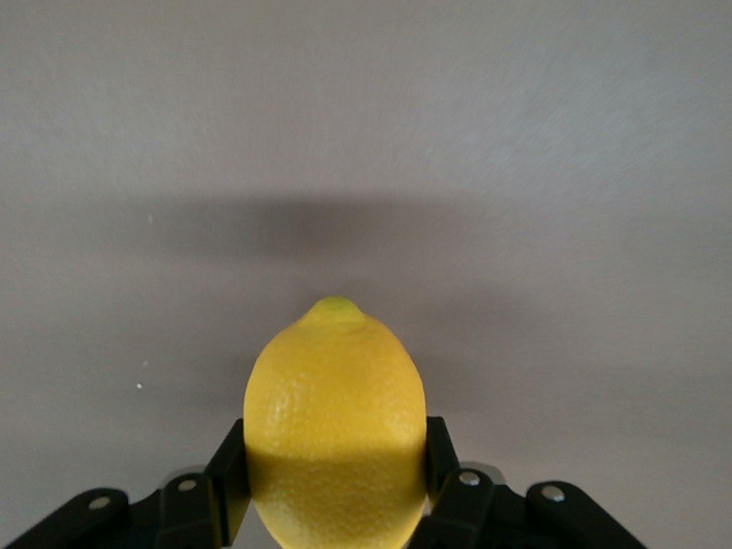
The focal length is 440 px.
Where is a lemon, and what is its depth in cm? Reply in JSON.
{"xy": [336, 412], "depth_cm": 13.5}
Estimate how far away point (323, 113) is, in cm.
21.2
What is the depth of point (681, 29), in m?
0.186
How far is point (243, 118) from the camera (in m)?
0.217
